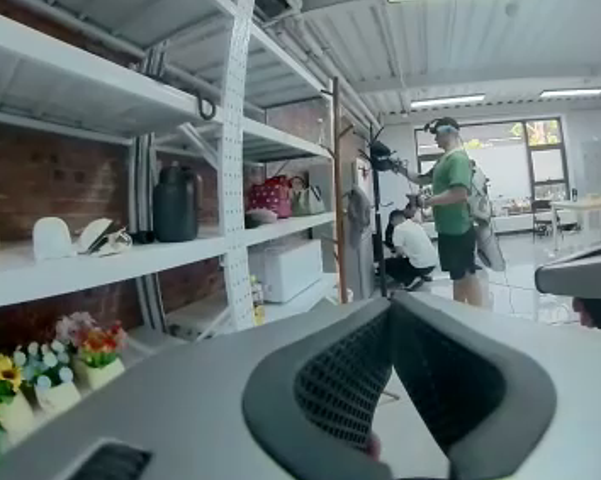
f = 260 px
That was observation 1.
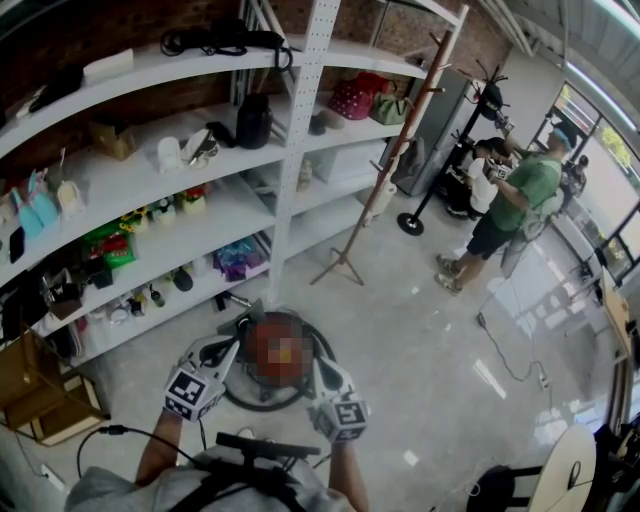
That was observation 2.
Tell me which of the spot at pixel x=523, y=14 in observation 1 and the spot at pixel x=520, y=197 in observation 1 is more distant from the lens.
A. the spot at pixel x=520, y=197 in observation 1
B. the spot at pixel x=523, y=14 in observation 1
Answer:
A.
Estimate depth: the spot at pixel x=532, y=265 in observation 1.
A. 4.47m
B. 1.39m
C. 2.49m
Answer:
C.
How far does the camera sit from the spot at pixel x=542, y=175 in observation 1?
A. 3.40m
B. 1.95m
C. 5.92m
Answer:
A.
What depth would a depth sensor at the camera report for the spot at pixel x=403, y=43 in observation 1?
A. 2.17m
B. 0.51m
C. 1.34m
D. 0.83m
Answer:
A.
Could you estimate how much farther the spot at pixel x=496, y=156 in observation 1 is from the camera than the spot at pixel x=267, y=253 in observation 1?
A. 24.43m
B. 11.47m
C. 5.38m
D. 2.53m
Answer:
D.
